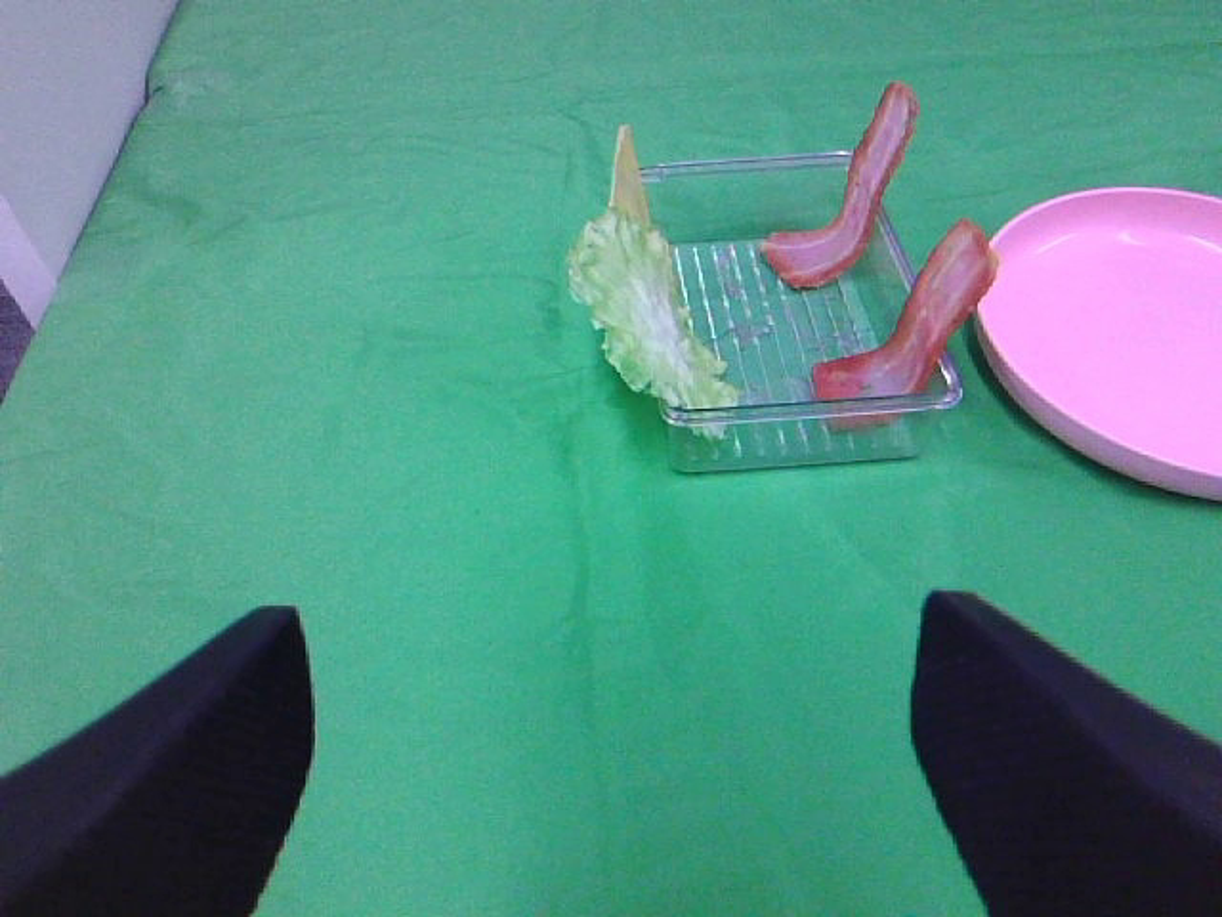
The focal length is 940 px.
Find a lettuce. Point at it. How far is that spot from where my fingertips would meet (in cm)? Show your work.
Where the fingertips would meet: at (606, 664), depth ≈ 12.1 cm
Lettuce: at (621, 272), depth ≈ 43.7 cm
Ahead = object depth - fingertip depth = 43.7 - 12.1 = 31.6 cm
Right of the fingertips ≈ 0.7 cm
Down from the fingertips ≈ -9.9 cm
Total distance = √(ahead² + right² + down²) = √(31.6² + 0.7² + (-9.9)²) = 33.1 cm
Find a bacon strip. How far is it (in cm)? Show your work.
Location: (808, 258)
Opposite edges: (785, 281), (917, 115)
Span in pixels = √((917 - 785)² + (281 - 115)²) = 212 px
Physical span ≈ 11.0 cm
Depth = focal length · physical span / span in pixels = 940 · 11.0 / 212 = 48.8 cm
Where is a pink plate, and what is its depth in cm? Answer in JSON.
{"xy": [1100, 310], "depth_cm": 50.9}
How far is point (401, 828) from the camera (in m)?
0.35
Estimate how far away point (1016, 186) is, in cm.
59.4
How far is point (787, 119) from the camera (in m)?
0.65
